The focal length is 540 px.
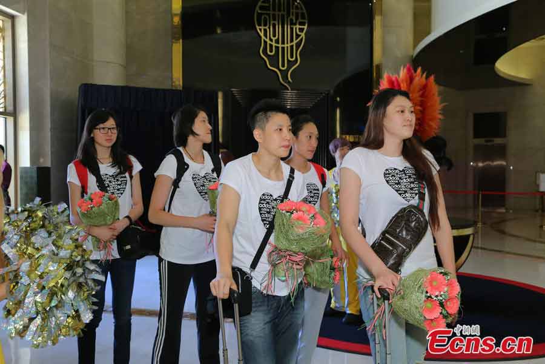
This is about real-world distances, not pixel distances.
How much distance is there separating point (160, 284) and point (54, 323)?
1.36 m

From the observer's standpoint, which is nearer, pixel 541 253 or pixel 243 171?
pixel 243 171

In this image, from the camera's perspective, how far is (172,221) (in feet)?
10.2

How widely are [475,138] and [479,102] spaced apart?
3.98ft

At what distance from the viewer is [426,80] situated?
4.22 metres

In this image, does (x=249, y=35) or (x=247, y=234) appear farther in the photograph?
(x=249, y=35)

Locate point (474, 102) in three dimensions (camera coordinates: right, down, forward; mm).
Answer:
(6857, -2704, 18312)

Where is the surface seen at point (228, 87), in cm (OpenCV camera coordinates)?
(-85, -184, 1048)

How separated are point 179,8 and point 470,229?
7.16 meters

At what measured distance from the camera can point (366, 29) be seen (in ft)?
35.3

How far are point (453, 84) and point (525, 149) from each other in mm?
3635

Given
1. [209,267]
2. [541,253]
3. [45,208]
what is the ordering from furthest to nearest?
[541,253] > [209,267] > [45,208]

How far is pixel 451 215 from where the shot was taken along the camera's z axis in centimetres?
1617

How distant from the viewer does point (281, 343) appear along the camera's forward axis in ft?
7.87

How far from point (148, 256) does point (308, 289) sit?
659 cm

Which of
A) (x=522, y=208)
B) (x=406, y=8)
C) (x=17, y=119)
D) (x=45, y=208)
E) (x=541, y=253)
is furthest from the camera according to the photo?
(x=522, y=208)

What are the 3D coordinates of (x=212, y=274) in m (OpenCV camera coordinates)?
(-0.36, 0.56, 3.26)

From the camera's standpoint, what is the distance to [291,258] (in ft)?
7.43

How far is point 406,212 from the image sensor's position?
252 centimetres

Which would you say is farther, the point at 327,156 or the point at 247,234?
the point at 327,156

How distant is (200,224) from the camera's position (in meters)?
3.10

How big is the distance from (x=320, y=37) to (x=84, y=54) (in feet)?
14.8

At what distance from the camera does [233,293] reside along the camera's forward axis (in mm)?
2182
